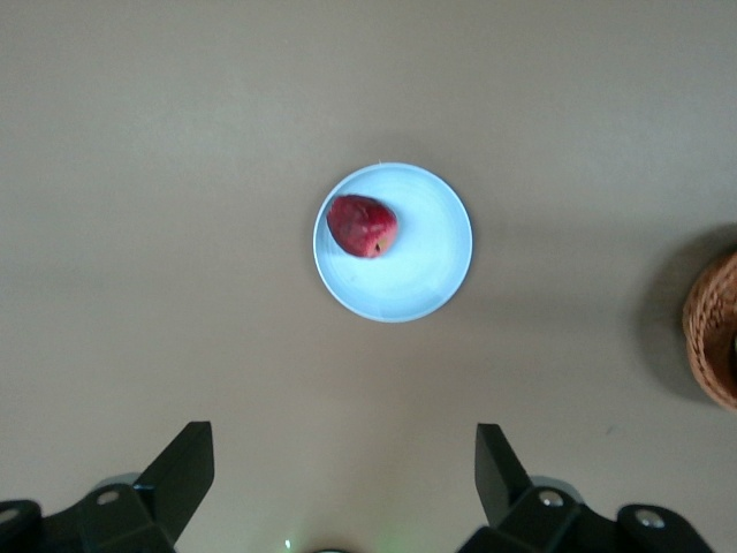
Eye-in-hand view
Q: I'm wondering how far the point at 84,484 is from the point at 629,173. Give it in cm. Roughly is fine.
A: approx. 90 cm
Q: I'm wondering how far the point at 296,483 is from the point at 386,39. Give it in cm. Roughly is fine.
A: approx. 62 cm
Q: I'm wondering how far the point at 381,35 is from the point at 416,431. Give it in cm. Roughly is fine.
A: approx. 53 cm
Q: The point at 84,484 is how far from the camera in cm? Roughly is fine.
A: approx. 69 cm
